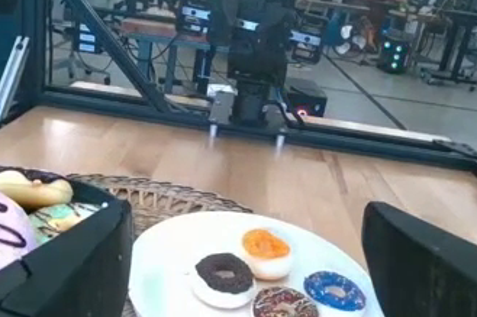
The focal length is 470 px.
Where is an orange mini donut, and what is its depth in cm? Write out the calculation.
Position in the image: (264, 248)
Endpoints: (241, 254), (290, 254)
Apparent size = 290 − 241 = 49 px
Real size ≈ 4.1 cm
Depth = focal length × real size ÷ apparent size = 470 × 4.1 ÷ 49 = 39.3 cm
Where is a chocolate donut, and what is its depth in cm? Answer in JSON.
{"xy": [283, 311], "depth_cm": 33.6}
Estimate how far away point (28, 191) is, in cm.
37.8
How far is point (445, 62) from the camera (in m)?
4.23
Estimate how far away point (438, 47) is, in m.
4.22
